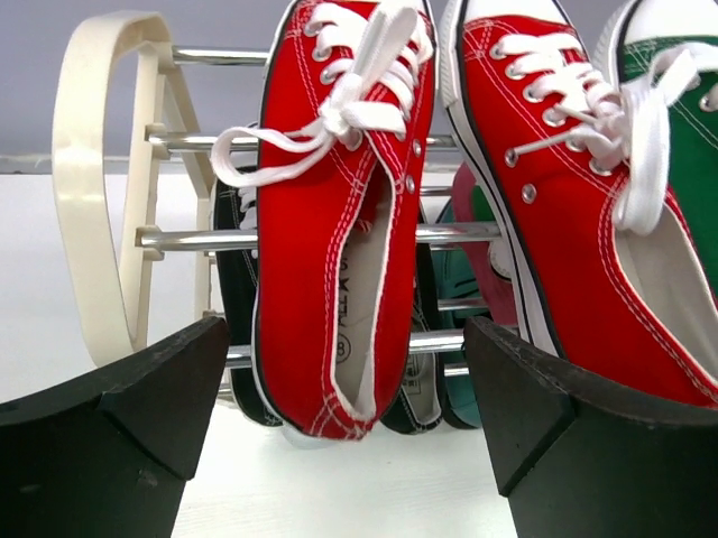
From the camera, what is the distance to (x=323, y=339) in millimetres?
144

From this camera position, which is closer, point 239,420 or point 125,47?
point 125,47

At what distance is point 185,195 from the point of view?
0.588 meters

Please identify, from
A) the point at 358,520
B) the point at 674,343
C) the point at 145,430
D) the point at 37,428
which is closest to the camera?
the point at 37,428

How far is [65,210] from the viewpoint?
0.145 metres

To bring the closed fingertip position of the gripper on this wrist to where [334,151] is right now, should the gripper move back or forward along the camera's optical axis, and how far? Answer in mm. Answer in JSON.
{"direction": "forward", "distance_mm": 22}

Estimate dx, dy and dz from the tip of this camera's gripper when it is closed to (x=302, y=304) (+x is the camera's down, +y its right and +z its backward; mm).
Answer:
(-6, -15, -5)

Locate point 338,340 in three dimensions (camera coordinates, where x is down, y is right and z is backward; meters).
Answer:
(0.024, -0.009, -0.160)

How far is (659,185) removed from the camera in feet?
0.425

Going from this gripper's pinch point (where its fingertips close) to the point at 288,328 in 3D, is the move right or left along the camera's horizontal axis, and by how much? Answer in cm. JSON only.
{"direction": "left", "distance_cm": 2.0}

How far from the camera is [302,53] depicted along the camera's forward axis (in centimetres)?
20.2

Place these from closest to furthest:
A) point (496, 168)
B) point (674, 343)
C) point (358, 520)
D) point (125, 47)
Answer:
point (674, 343), point (125, 47), point (496, 168), point (358, 520)

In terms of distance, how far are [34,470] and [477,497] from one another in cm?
54.6

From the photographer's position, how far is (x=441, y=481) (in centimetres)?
51.9

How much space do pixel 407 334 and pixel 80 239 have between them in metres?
0.121

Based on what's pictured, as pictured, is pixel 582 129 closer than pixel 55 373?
Yes

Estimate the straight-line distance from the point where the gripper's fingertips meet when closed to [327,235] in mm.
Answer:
34

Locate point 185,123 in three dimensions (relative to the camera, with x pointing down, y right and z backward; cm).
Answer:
(-9.9, -11.5, -28.3)

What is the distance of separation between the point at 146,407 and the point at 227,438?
1.472 feet

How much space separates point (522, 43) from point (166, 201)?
50.6 cm

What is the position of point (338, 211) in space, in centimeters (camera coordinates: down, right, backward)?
(-2.4, -0.9, -16.5)

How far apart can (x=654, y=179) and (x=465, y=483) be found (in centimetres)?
48.2

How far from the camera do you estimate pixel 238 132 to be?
0.178 m

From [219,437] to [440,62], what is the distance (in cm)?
45.1

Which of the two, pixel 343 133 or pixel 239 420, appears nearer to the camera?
pixel 343 133

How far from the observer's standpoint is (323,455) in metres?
0.510

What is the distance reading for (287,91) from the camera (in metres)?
0.198
